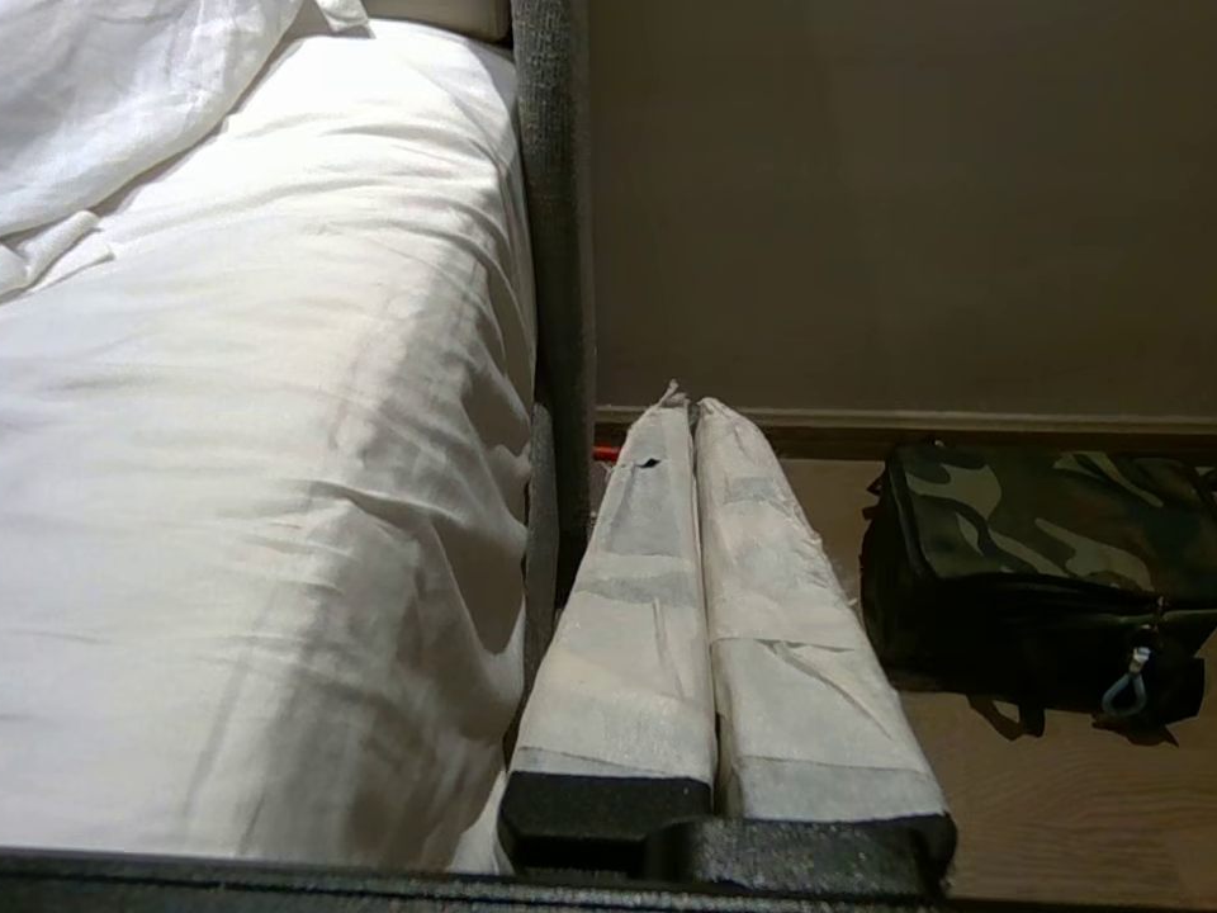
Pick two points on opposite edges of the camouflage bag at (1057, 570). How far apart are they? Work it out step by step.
True size ≈ 26.2 cm
Edge pixels: (1049, 708), (1064, 451)
Apparent size = √((1064 − 1049)² + (708 − 451)²) = 257 px
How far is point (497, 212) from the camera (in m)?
0.487
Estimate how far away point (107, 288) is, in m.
0.332
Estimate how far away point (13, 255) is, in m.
0.343
